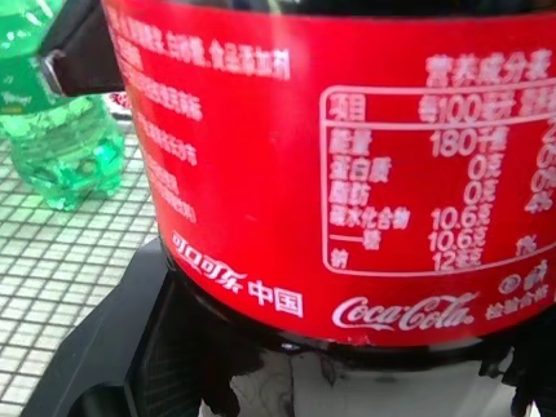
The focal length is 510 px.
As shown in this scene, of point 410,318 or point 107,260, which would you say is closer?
point 410,318

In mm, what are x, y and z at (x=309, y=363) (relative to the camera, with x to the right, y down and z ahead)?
(4, 18, 61)

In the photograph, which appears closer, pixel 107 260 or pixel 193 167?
pixel 193 167

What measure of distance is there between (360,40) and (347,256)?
0.022 meters

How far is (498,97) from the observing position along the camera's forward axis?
1.85 inches

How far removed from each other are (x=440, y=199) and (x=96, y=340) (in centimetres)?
4.4

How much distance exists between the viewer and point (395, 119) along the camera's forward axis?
4.8 cm

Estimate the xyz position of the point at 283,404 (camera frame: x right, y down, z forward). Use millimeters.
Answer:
(1, 26, 68)

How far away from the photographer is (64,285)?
27.6 centimetres

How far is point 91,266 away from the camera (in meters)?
0.285

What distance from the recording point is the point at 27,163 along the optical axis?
0.943ft

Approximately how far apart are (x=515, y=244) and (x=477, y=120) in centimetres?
1.5

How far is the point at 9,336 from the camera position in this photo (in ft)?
0.839

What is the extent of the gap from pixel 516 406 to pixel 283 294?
0.136ft

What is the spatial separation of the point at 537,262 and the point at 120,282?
5.3cm

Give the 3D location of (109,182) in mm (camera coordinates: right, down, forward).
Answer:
(-103, -16, 319)

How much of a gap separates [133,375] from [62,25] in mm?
46

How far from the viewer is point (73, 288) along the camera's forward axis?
274 millimetres

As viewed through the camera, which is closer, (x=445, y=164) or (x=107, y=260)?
(x=445, y=164)

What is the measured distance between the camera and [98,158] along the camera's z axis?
0.995 ft

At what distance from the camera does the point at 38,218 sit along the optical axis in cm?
31.4
